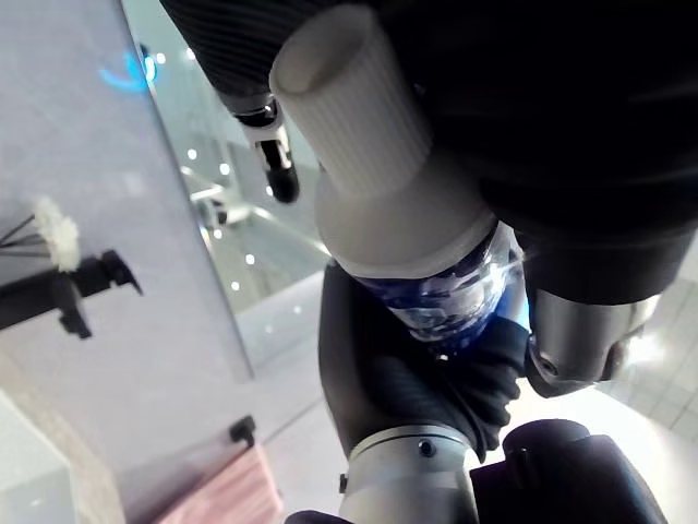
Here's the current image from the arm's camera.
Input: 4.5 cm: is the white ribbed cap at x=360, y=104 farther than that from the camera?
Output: yes
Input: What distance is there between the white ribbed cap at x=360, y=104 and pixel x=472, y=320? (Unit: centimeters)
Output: 9.6
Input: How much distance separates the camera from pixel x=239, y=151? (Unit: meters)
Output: 0.558
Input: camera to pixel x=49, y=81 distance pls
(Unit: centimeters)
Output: 38.3
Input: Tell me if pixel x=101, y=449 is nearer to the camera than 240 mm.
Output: no
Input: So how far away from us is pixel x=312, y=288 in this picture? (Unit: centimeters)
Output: 78.9
